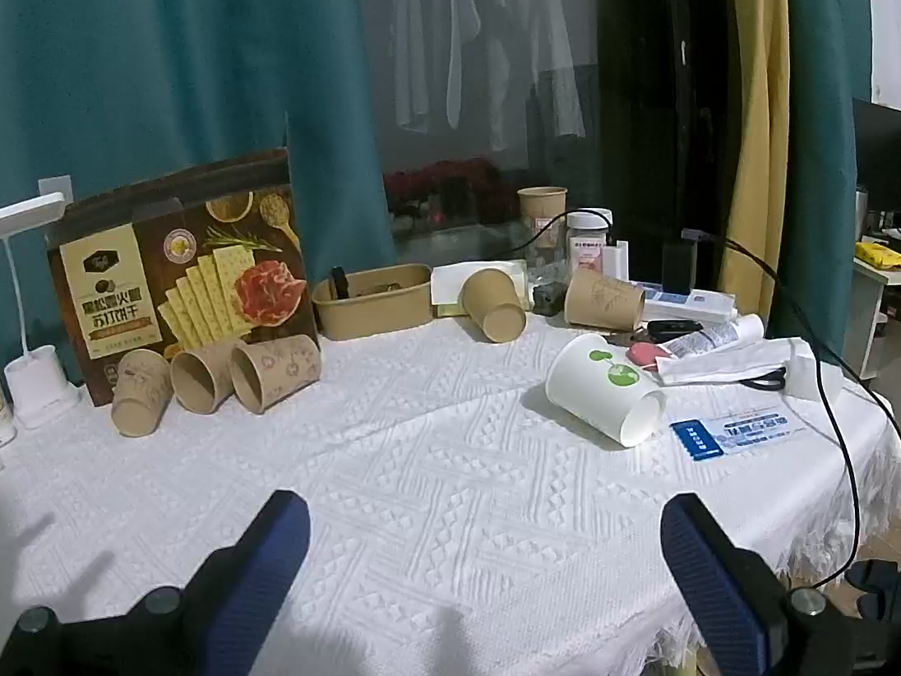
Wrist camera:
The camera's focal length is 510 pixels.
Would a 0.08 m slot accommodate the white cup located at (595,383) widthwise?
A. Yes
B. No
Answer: A
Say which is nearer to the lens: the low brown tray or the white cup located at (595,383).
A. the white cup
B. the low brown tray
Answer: A
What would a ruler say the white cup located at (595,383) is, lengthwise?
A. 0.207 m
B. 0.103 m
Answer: B
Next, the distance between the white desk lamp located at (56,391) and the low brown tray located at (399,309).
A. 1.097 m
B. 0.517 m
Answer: B
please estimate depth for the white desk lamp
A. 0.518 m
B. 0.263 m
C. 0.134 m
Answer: A
